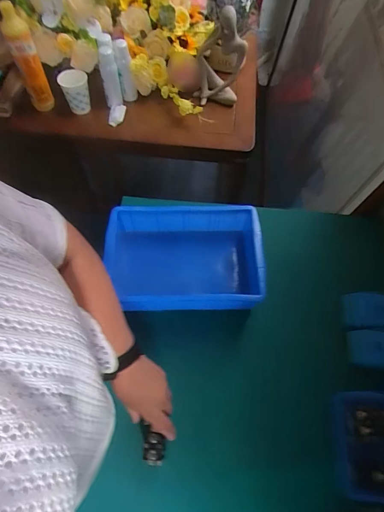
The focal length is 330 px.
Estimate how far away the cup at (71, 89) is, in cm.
90.3
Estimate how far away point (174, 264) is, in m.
0.60
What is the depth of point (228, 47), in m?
0.83
